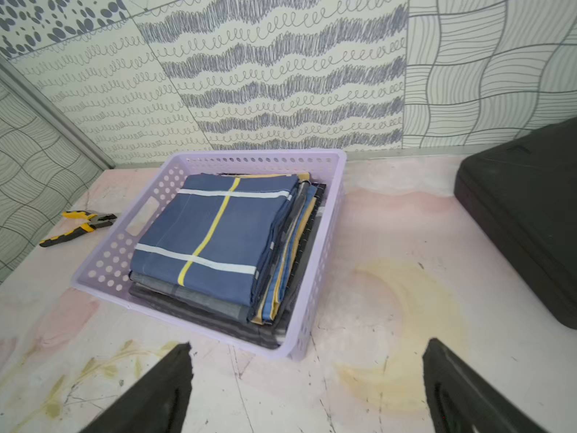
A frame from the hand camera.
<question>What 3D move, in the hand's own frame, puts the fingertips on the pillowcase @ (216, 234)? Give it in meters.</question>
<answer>0.127 meters to the left; 0.089 meters down; 0.234 meters forward</answer>
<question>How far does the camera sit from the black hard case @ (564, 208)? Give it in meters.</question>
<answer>0.251 meters</answer>
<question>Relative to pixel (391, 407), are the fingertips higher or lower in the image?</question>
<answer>higher</answer>
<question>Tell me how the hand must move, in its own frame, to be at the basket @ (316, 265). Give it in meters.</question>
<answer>0.010 meters to the right; 0.068 meters down; 0.141 meters forward</answer>
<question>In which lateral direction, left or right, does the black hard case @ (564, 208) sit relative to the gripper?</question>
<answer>right</answer>
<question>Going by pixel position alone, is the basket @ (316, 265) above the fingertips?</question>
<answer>yes</answer>
